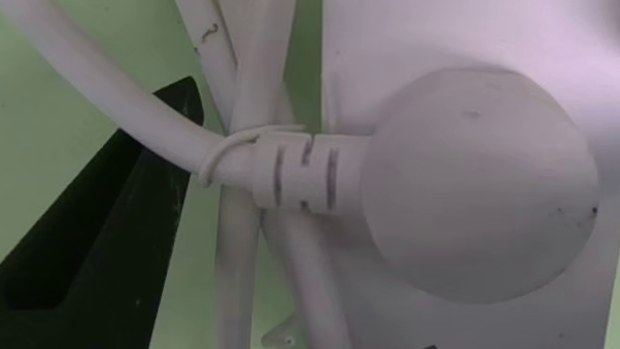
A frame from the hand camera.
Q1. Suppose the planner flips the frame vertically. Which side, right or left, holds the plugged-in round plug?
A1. right

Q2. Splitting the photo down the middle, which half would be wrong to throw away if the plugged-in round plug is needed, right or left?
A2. right

